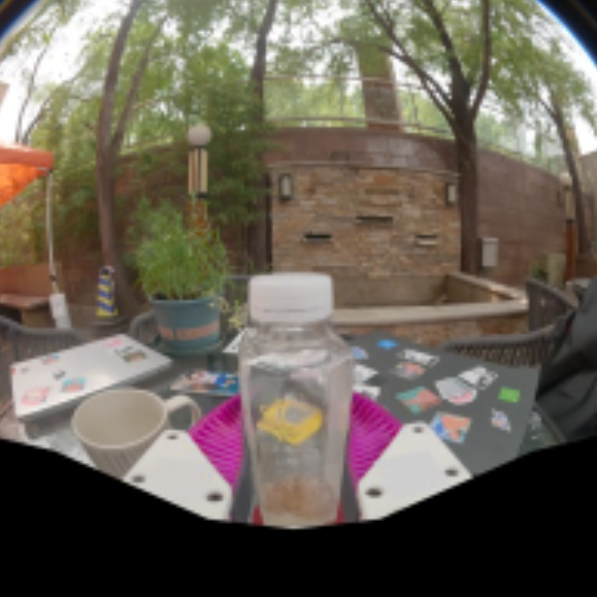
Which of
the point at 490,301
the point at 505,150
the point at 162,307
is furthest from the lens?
the point at 505,150

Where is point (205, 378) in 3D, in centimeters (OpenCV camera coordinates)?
(-14.8, 13.0, 40.2)

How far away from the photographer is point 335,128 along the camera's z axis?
2936 millimetres

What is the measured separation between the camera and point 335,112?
292.0cm

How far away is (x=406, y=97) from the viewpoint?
110.34 inches

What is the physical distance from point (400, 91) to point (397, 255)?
2.448 metres

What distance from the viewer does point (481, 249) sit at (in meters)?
3.242

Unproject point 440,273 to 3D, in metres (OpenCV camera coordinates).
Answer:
(1.874, -0.304, 3.203)

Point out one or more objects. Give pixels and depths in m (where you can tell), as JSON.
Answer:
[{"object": "brick wall", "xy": [366, 218], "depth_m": 3.070}, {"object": "potted green plant", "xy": [177, 261]}, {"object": "pale cup", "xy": [119, 422]}, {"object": "yellow label", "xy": [289, 422]}, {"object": "clear plastic bottle", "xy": [292, 397]}]

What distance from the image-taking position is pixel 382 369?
40.4cm

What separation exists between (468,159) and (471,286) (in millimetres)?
1746

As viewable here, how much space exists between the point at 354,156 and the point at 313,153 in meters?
0.510

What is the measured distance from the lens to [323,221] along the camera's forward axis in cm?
308.4

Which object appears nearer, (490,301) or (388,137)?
(490,301)

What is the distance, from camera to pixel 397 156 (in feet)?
9.792

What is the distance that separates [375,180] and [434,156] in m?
1.043

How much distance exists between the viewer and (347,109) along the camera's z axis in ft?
9.529

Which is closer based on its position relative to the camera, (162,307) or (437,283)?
(162,307)
